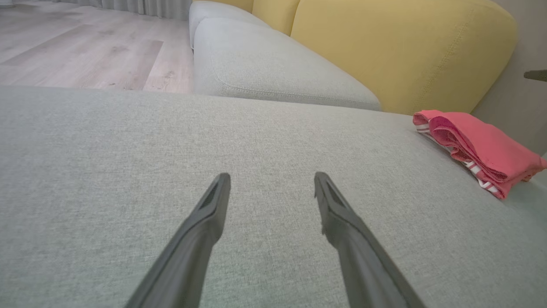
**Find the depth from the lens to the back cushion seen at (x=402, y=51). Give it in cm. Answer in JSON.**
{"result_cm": 68.5}

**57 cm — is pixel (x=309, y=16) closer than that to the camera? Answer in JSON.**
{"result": false}

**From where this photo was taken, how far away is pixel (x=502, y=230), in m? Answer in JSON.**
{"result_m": 0.227}

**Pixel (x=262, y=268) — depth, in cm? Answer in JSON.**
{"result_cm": 13.7}

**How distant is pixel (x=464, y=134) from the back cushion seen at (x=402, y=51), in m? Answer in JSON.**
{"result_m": 0.495}

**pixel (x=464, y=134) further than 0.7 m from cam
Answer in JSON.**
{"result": false}

